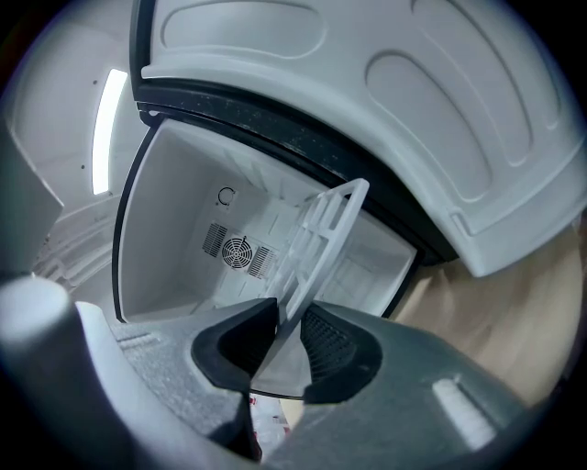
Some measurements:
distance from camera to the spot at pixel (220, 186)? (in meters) about 0.331 m
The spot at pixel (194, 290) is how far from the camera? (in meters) about 0.353 m
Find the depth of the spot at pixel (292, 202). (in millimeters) about 301 mm
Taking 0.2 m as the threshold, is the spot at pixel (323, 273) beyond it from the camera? no
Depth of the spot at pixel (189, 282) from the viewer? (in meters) about 0.355 m
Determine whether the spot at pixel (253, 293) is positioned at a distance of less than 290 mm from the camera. no
